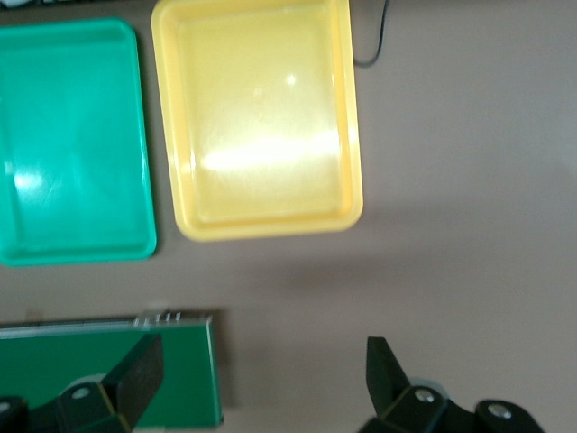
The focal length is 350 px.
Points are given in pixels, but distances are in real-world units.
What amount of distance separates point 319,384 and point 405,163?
1.179ft

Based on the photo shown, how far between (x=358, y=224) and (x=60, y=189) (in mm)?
450

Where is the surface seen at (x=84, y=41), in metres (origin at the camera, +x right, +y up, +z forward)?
(-0.297, 0.253, 0.496)

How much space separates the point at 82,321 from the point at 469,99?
66.8 centimetres

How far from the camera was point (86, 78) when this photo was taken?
19.81 inches

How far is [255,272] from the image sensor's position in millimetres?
524

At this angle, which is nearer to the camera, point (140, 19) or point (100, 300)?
point (140, 19)

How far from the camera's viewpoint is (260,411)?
1.802ft

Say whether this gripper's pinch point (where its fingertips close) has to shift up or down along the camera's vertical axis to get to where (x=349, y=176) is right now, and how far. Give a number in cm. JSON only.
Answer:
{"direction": "up", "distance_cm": 11.8}

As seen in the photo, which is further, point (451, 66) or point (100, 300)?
point (100, 300)

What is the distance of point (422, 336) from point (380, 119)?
32.8cm

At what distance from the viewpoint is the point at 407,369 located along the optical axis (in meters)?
0.531

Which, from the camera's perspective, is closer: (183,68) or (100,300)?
(183,68)

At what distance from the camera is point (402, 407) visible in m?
0.100

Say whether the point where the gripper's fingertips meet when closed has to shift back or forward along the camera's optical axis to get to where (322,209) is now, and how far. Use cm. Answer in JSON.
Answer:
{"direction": "forward", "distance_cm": 34.6}

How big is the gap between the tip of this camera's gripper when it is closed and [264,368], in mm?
416

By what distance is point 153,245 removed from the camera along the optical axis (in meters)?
0.509

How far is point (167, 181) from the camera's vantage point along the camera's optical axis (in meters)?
0.515

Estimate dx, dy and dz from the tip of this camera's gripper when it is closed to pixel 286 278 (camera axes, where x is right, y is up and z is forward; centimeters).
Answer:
(0.4, -3.0, 35.9)

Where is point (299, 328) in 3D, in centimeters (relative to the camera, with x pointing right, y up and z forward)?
(1.3, -16.9, 53.1)

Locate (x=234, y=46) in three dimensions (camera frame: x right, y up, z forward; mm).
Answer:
(-79, 241, 488)

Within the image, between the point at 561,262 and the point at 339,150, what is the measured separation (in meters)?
0.362

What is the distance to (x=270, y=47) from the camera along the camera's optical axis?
1.596ft

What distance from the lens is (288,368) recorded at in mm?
539

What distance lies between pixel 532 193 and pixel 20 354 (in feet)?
2.483
